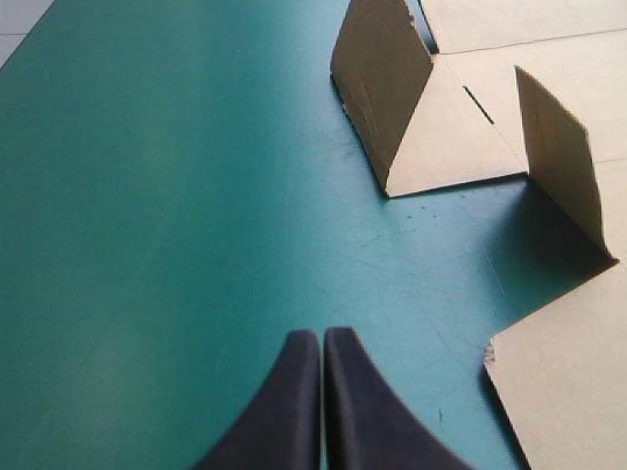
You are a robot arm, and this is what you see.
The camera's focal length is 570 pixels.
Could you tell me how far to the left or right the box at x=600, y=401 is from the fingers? 0.137 meters right
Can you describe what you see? I see tan cardboard with several flaps on the right side of a dark green surface, with dark gripper fingers at the bottom of the view.
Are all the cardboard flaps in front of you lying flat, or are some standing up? Some of the cardboard flaps are standing up while others lie flat.
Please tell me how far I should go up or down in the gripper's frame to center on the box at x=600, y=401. 0.109 meters down
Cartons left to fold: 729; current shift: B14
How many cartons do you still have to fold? 729 cartons
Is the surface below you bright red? No, the surface is dark green.
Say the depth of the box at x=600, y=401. 0.280 meters
